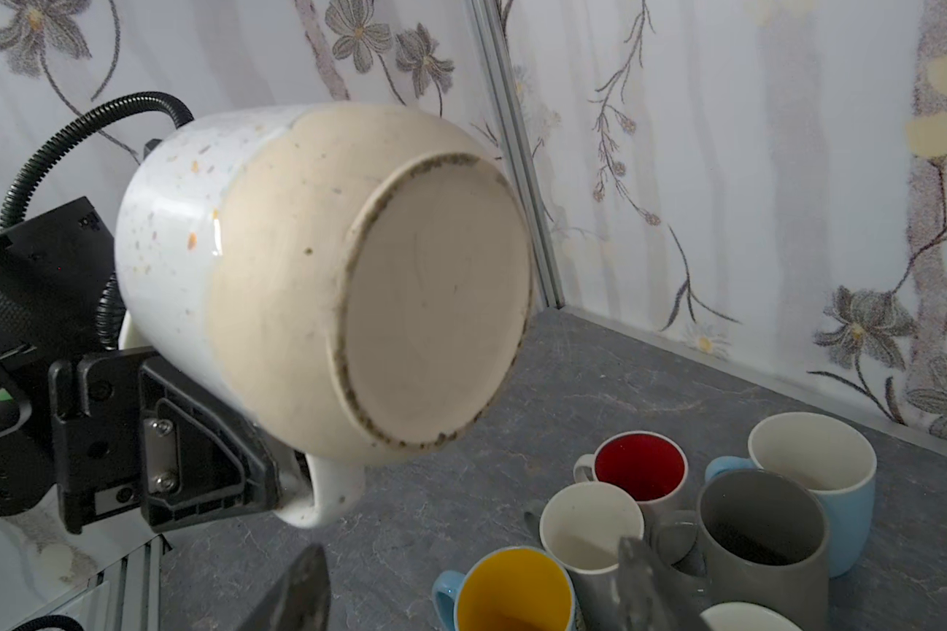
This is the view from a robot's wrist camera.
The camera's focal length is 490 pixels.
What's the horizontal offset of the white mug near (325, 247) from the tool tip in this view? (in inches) left: 1.0 in
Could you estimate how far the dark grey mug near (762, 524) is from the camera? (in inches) 14.9 in
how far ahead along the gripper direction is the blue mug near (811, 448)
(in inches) 9.7 in
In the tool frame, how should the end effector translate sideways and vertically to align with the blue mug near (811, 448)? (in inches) right: 11.3 in / down: 8.2 in
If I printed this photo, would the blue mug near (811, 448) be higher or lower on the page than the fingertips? higher
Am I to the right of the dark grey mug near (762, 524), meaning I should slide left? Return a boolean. false
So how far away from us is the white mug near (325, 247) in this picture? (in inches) 3.6 in
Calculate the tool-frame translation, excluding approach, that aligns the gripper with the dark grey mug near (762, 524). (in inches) right: 8.9 in / down: 9.1 in
